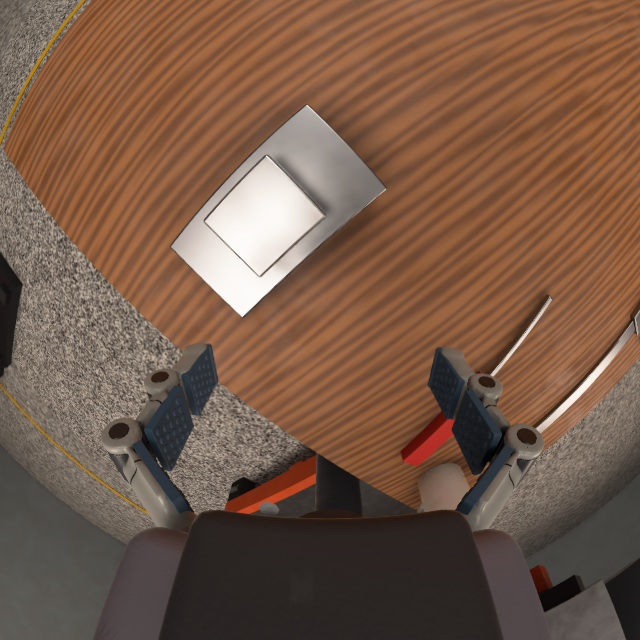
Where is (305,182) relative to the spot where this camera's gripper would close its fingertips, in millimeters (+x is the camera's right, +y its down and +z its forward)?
(-12, -117, 50)

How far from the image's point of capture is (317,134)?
0.571 feet

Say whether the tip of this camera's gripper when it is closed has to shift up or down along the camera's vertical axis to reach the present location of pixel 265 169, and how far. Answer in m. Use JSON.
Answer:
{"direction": "up", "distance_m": 0.113}

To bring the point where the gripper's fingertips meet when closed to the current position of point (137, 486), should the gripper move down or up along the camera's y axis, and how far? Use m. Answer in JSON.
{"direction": "down", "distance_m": 0.027}

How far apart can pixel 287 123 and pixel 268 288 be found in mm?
123

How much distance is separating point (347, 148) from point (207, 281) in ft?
0.473

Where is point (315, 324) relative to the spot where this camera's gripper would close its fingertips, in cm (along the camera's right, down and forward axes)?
(-0.6, -1.7, 14.4)

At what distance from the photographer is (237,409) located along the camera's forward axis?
1.421 meters

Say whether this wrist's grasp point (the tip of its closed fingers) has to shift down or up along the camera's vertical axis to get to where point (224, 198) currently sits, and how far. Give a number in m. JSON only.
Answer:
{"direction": "up", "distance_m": 0.098}

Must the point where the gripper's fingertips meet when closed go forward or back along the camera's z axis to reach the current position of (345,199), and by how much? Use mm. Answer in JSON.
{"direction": "forward", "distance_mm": 55}

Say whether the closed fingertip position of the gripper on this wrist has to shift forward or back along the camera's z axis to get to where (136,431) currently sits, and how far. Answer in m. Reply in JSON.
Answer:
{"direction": "back", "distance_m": 0.062}

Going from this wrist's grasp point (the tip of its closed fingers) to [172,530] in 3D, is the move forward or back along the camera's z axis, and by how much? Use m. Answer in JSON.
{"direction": "back", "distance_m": 0.097}

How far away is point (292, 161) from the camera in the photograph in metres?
0.182

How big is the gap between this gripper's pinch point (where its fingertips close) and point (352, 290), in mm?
141

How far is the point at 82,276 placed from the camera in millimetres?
1127

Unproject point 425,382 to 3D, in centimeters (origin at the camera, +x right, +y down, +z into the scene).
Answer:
(11.8, 7.0, 31.0)

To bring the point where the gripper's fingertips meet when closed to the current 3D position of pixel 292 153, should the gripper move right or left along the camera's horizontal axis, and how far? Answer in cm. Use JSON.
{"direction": "left", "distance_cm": 2.1}

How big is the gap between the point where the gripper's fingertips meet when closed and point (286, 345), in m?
0.158

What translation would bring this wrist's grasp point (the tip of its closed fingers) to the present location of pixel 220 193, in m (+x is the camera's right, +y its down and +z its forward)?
(-0.074, -0.113, 0.052)

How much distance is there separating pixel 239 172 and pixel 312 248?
3.04 inches
